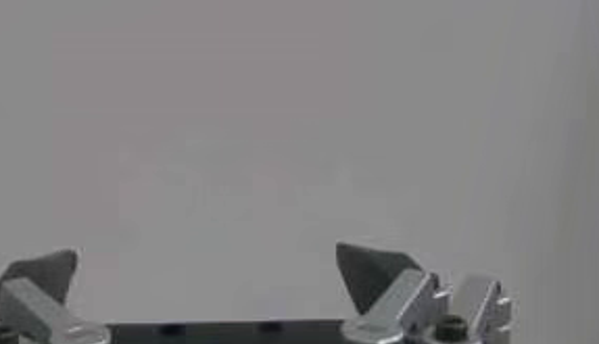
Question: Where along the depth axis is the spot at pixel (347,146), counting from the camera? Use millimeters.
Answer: 644 mm

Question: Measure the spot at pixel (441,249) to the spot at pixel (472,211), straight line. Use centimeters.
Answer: 4.4 cm

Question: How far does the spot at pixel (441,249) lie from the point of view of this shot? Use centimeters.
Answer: 65.6 cm

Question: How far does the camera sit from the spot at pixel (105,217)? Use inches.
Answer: 23.6 in

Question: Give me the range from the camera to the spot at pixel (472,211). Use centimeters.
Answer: 65.7 cm

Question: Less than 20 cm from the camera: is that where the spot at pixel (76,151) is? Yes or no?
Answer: no

